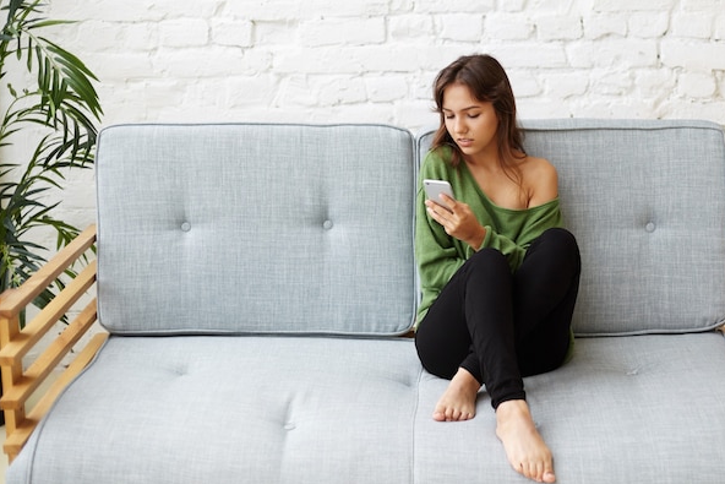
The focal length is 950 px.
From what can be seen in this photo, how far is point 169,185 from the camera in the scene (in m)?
2.29

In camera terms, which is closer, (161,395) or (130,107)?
(161,395)

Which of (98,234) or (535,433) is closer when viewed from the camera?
(535,433)

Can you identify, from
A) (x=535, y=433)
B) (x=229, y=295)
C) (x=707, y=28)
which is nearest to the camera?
(x=535, y=433)

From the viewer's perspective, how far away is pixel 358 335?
2.28m

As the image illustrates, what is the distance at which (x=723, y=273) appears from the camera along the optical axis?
7.39 feet

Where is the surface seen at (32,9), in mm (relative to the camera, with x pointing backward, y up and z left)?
(-2474, 603, 856)

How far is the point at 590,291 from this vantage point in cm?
225

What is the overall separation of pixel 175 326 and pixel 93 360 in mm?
216

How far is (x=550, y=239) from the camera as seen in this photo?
1.99 metres

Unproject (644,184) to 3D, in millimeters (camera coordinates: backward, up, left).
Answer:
(-2271, 138, -676)

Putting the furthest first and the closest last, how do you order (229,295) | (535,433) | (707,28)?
(707,28) > (229,295) > (535,433)

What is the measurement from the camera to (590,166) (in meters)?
2.27

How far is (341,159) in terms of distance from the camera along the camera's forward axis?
2.29 metres

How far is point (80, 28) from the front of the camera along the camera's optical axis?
276 cm

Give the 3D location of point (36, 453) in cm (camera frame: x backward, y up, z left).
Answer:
(-179, -40, 61)

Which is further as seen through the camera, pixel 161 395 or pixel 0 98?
pixel 0 98

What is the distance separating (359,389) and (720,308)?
907 mm

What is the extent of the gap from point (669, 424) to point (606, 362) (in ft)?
1.04

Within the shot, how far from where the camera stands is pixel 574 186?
2264mm

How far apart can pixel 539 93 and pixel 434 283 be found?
0.86m

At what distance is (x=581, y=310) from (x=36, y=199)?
64.3 inches

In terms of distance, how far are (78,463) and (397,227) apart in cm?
92
